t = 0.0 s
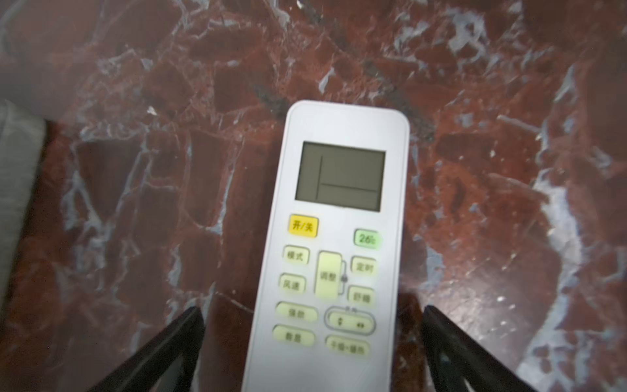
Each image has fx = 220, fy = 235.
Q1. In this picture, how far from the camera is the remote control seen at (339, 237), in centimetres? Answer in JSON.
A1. {"answer_cm": 9.3}

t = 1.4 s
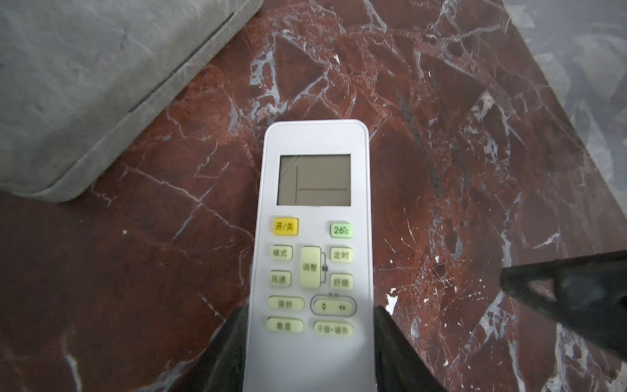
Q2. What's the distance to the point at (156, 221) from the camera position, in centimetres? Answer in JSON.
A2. {"answer_cm": 10.1}

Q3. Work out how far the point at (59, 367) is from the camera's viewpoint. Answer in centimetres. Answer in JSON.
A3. {"answer_cm": 8.0}

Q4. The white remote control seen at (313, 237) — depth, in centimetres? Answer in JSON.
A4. {"answer_cm": 9.8}

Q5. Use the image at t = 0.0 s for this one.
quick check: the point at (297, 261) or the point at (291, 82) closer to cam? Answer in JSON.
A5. {"answer": "point at (297, 261)"}

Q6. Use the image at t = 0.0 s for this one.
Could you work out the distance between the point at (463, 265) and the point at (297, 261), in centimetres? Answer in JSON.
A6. {"answer_cm": 7.6}

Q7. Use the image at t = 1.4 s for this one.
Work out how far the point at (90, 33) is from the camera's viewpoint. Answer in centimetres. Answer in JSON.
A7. {"answer_cm": 7.7}

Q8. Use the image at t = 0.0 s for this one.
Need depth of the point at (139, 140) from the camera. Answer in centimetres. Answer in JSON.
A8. {"answer_cm": 12.2}

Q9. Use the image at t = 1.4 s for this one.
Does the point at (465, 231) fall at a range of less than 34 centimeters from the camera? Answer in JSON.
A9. {"answer": true}

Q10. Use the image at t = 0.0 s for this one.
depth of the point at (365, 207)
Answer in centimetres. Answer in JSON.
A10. {"answer_cm": 9.4}

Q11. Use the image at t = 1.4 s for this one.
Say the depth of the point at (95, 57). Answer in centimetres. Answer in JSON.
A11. {"answer_cm": 7.6}

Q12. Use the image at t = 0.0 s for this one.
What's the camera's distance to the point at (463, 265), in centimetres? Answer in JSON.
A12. {"answer_cm": 10.1}

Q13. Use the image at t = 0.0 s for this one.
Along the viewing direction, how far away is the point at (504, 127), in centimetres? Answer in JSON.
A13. {"answer_cm": 10.9}

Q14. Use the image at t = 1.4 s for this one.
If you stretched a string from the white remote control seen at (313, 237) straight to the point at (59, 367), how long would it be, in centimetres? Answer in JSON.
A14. {"answer_cm": 10.3}

